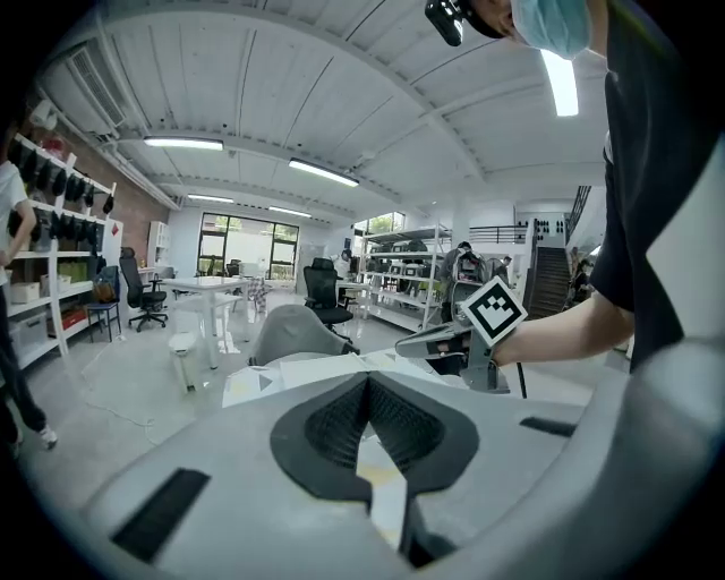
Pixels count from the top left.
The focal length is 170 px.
1. Can you tell how far the spot at pixel <450, 198> is from the camera in metres? Leave out the unit.
2.89
2. closest to cam between the spot at pixel <395, 164> and the spot at pixel <230, 242>?
spot at pixel <395, 164>
3. Quick check: how far is the spot at pixel <301, 244> from the spot at pixel <230, 242> in metres? Leave out the unit.
2.11
4. Quick check: how far is the spot at pixel <412, 176> from the spot at pixel <245, 227> in metres? Leave out the unit.
4.63
5. Distance of the spot at pixel <301, 244> from the lens in metres? Leave out the unit.
4.69
6. Distance of the spot at pixel <412, 176> from the lens in metres? Leave out the unit.
2.86
